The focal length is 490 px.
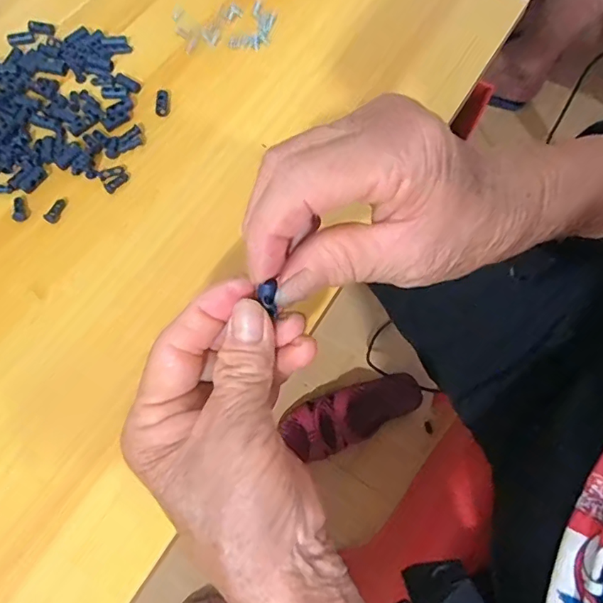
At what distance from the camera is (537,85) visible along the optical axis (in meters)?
0.94

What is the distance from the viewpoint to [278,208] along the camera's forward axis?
0.17 metres

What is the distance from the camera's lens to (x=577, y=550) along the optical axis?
0.24 meters

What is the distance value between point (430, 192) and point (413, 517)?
36.5 cm

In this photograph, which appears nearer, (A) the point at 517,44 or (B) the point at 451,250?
(B) the point at 451,250

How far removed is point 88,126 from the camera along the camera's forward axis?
32.3 centimetres

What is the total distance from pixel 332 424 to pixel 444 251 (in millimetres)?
538

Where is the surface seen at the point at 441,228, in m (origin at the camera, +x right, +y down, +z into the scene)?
(0.052, -0.027, 0.185)

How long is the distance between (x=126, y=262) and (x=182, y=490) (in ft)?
0.50

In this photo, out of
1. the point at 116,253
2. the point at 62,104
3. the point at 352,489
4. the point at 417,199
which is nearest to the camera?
the point at 417,199

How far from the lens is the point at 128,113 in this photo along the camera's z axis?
32.9cm

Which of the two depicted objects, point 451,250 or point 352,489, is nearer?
point 451,250

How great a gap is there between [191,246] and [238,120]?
104 millimetres

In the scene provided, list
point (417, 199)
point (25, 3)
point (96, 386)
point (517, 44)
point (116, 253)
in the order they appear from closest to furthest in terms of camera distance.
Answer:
point (417, 199) → point (96, 386) → point (116, 253) → point (25, 3) → point (517, 44)

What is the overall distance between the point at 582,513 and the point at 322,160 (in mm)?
219

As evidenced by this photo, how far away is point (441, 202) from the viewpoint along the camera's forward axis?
18.1cm

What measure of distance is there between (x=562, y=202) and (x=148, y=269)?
214mm

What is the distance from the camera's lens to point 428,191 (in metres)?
0.18

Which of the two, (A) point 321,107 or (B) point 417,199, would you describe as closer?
(B) point 417,199

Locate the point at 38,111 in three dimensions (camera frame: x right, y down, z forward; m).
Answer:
(-0.178, -0.128, 0.325)

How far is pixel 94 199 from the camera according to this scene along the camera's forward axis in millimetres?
302

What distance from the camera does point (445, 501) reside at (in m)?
0.42

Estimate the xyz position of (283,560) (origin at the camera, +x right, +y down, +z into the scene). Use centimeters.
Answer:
(-0.7, 9.4, 17.6)
